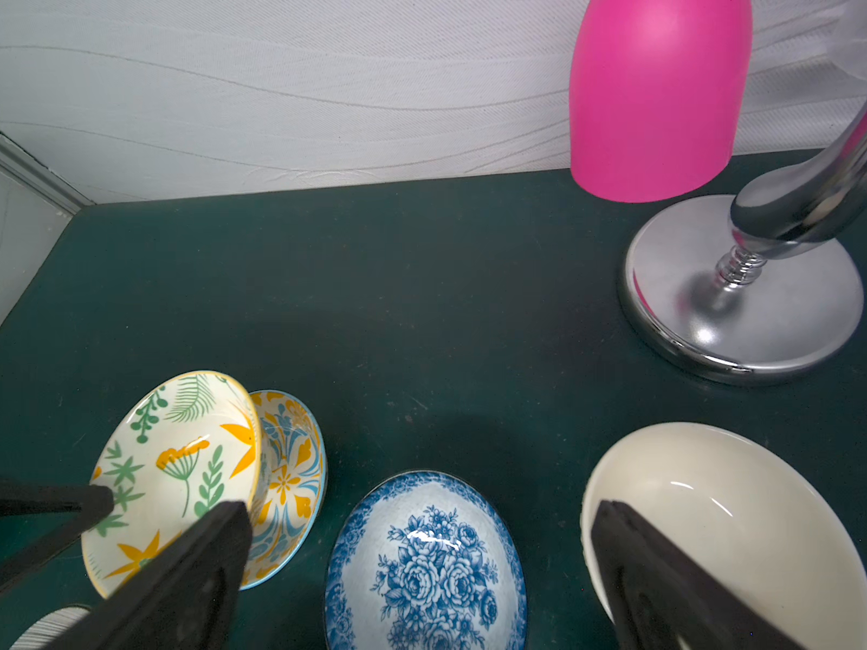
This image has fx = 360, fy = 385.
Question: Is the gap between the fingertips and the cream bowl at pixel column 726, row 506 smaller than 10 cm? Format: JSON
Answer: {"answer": false}

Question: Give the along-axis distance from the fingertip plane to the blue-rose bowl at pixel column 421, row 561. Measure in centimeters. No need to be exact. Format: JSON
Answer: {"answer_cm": 8}

